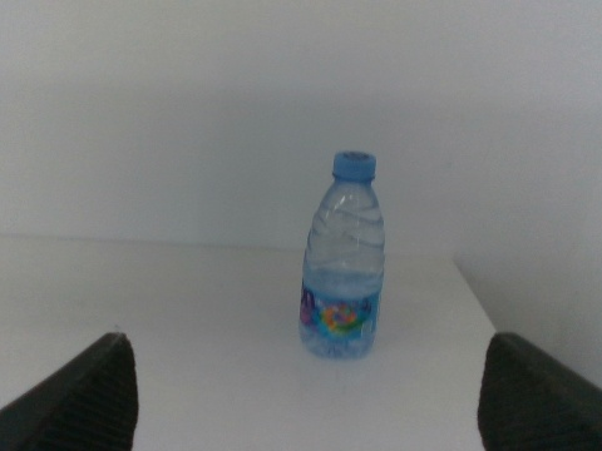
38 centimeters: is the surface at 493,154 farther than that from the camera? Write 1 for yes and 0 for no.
1

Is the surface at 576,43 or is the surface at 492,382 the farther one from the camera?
The surface at 576,43.

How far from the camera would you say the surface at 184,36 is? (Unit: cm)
56.6 centimeters.

